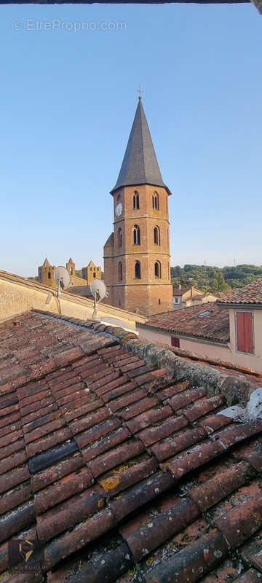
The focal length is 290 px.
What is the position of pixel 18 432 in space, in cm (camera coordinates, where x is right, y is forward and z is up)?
(-95, 248, -119)

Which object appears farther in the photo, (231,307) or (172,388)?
(231,307)

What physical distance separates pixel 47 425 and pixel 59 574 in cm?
125

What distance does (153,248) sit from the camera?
3447cm

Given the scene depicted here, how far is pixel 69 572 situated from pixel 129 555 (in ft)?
0.85

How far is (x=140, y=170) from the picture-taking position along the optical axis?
3525 centimetres

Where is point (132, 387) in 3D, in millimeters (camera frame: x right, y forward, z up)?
(10, 2658, -869)

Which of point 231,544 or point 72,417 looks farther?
point 72,417

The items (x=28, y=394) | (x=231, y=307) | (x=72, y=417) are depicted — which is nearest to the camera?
(x=72, y=417)

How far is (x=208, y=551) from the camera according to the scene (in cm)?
115

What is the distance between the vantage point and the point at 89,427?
2.24 metres

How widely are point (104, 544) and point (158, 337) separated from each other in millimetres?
16709

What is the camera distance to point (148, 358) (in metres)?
3.20

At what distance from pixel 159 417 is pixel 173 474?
0.59 metres

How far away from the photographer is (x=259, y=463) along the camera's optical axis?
59.2 inches

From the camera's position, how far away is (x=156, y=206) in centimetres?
3556

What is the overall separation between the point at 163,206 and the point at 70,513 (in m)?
36.6

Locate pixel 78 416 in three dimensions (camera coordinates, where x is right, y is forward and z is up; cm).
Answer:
(-44, 243, -104)

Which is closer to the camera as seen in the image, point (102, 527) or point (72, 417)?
point (102, 527)

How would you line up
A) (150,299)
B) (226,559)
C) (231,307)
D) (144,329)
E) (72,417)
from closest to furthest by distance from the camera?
(226,559), (72,417), (231,307), (144,329), (150,299)

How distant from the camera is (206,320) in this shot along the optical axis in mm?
15938

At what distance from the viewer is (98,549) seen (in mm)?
1287

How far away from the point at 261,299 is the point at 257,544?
36.0 ft
